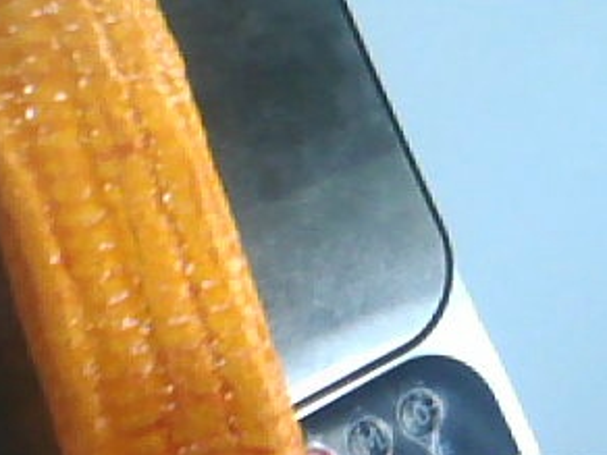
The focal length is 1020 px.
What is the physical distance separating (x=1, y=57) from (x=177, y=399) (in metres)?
0.061

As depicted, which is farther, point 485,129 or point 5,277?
point 485,129

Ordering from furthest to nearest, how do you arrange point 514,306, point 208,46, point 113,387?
point 514,306
point 208,46
point 113,387

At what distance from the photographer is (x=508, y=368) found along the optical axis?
27.3 cm

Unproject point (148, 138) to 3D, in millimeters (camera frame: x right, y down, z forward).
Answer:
(-25, -15, 166)

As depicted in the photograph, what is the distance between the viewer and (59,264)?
160 mm

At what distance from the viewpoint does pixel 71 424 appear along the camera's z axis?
6.34 inches

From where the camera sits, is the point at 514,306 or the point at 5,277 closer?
the point at 5,277

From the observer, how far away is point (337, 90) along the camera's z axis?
22.0cm

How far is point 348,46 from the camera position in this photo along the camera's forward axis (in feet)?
0.730

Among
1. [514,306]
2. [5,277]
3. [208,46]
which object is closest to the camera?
[5,277]

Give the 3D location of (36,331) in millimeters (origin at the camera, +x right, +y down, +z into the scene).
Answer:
(-44, 17, 164)

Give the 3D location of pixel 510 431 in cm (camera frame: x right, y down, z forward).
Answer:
(4.9, 4.8, 24.4)

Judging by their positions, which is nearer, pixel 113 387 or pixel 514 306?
pixel 113 387

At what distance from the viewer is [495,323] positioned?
274 mm

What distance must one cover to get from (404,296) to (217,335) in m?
0.067

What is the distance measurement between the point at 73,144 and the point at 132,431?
47mm

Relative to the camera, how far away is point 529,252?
0.919 ft

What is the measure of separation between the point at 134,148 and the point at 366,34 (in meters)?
0.117

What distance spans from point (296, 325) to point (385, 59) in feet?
0.291

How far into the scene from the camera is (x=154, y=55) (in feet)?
0.556

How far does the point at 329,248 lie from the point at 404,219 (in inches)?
0.75

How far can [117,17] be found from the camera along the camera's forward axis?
0.167 metres
